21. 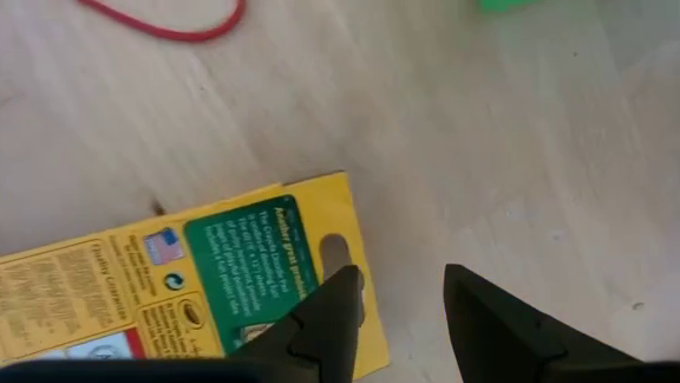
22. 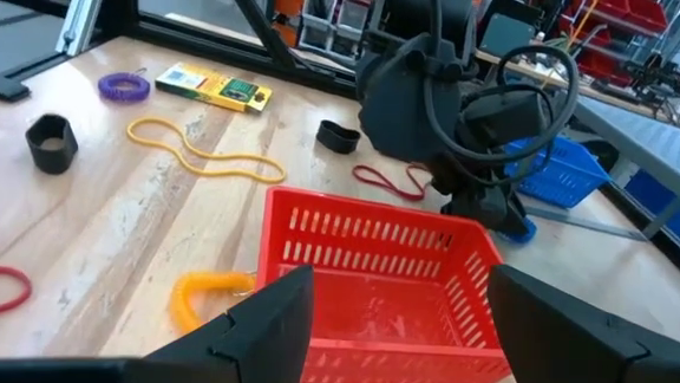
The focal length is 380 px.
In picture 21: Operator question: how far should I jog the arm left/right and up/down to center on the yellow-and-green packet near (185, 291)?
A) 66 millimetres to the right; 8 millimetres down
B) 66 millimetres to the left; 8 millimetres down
B) 66 millimetres to the left; 8 millimetres down
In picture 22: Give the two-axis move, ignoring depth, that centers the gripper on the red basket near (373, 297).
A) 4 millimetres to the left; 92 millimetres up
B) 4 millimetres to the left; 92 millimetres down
B) 4 millimetres to the left; 92 millimetres down
